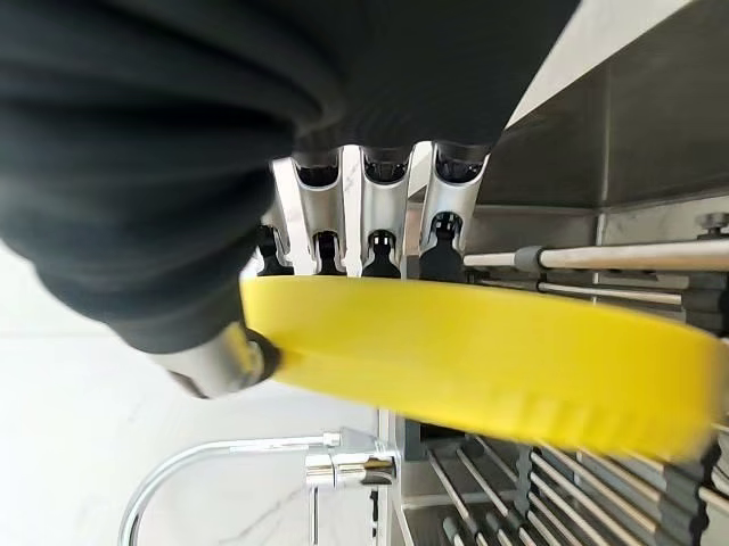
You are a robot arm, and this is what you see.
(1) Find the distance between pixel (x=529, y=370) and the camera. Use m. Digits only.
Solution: 0.089
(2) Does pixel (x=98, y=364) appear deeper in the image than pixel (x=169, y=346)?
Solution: Yes.
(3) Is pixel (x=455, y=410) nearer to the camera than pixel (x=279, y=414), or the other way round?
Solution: pixel (x=455, y=410)
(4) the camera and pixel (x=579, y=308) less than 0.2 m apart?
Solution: Yes.
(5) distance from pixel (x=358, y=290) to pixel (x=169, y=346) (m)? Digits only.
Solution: 0.053
